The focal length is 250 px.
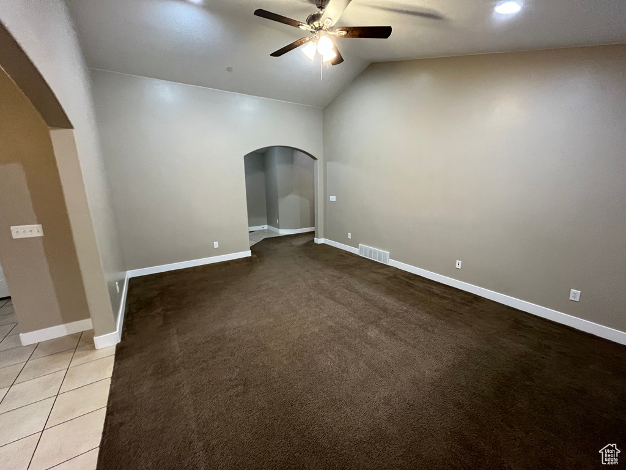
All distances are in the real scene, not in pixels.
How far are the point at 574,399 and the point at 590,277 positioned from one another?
138 cm

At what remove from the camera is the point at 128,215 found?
391 centimetres

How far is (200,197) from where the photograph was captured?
4414mm

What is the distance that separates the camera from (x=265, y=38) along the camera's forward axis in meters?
3.21

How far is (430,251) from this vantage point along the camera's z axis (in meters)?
3.84

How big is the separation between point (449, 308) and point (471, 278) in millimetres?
699

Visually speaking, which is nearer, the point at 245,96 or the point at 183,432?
the point at 183,432

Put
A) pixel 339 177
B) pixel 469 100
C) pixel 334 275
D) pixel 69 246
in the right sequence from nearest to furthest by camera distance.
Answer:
pixel 69 246 < pixel 469 100 < pixel 334 275 < pixel 339 177

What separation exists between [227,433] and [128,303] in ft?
8.31

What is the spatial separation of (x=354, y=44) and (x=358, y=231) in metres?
3.03

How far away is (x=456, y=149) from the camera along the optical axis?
3.32m

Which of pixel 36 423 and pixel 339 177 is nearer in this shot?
pixel 36 423

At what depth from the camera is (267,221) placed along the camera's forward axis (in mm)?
8008

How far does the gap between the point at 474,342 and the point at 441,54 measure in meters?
3.47

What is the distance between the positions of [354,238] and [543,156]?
10.3ft

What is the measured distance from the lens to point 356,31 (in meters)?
2.29

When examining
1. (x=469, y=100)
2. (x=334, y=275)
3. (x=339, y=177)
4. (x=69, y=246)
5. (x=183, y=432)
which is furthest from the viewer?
(x=339, y=177)

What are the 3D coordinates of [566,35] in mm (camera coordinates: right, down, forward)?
(2249, -1766, 2201)

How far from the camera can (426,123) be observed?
3586mm

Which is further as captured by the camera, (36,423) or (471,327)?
(471,327)

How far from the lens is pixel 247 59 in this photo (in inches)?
141

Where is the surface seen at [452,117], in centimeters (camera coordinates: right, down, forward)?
(186, -156, 331)

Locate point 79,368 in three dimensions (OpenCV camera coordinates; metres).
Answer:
(-2.02, 1.16, 2.15)
